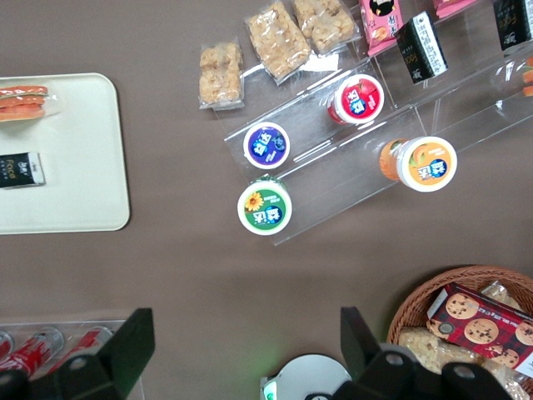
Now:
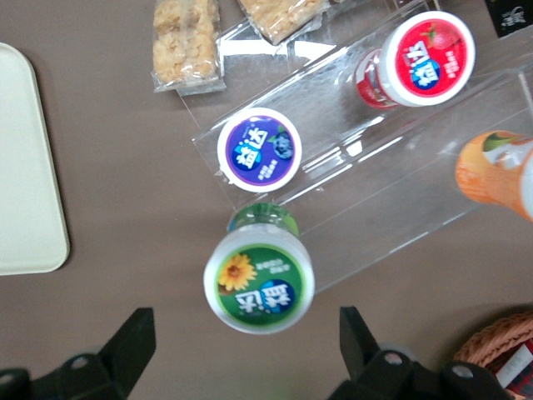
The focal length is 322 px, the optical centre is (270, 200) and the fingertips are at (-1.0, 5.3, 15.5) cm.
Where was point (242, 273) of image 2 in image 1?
[256, 202]
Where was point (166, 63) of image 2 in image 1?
[208, 91]
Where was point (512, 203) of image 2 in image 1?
[398, 177]
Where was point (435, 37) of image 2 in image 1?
[362, 88]
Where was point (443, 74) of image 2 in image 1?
[367, 107]
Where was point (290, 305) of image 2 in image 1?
[279, 219]
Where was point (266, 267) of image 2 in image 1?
[268, 199]
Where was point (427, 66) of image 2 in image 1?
[358, 102]
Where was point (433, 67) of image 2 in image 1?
[362, 103]
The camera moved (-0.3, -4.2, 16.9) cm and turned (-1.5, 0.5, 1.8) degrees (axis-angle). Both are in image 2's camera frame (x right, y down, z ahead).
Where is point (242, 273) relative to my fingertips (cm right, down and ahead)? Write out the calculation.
In image 1: (256, 202)
Lens distortion: small
Corrected for the turn = (256, 202) rotated by (1.5, -0.5, -1.8) degrees = (253, 194)
Shift in y = 194 - 273 = -79 px
Pixels from centre = 194 - 200 = -6 px
Depth = (focal length · move down - pixels from centre · move ahead) / shift = (322 · (-4.2) - (-6) · 16.9) / (-79) = (-1352.4 - (-101.4)) / (-79) = -1251 / (-79) = 15.8 cm
Right of the camera = (x - centre x) · depth / focal length = (242 - 270) · 15.8 / 322 = -1.4 cm
Down from the camera = (y - centre y) · depth / focal length = (273 - 200) · 15.8 / 322 = 3.6 cm
Offset = (right, down, depth) - fingertips = (-1.4, 3.6, 15.8) - (-1.0, 5.3, 15.5) = (-0.4, -1.7, 0.3) cm
Between the fingers? maybe
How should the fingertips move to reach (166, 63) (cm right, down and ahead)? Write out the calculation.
In image 1: (208, 91)
Lens distortion: small
Corrected for the turn = (208, 91) rotated by (1.5, -0.5, -1.8) degrees = (201, 83)
Shift in x = 201 - 166 = 35 px
Pixels from centre = 201 - 270 = -69 px
Depth = (focal length · move right - pixels from centre · move ahead) / shift = (322 · (-0.3) - (-69) · 16.9) / 35 = (-96.6 - (-1166.1)) / 35 = 1069.5 / 35 = 30.6 cm
Right of the camera = (x - centre x) · depth / focal length = (166 - 270) · 30.6 / 322 = -9.9 cm
Down from the camera = (y - centre y) · depth / focal length = (63 - 200) · 30.6 / 322 = -13.0 cm
Offset = (right, down, depth) - fingertips = (-9.9, -13.0, 30.6) - (-1.0, 5.3, 15.5) = (-8.9, -18.3, 15.1) cm
Between the fingers? no
